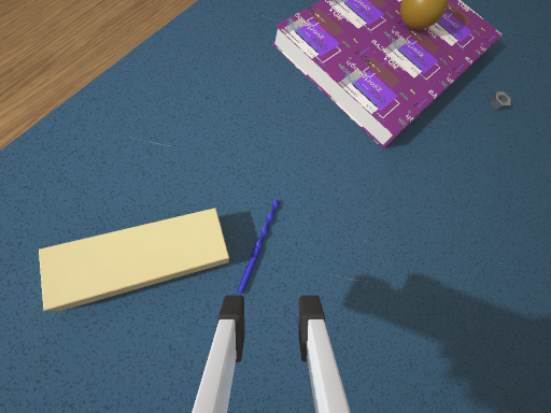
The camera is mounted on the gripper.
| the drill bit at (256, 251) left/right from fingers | 1.0 cm to the left. |
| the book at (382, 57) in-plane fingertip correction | 10.0 cm to the right, then 14.6 cm up. |
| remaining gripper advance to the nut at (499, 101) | 19.0 cm. |
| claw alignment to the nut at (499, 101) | 22.6 cm to the right, then 11.0 cm up. |
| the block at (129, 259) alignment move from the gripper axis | 8.1 cm to the left, then 0.6 cm up. |
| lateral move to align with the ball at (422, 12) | 13.3 cm to the right. |
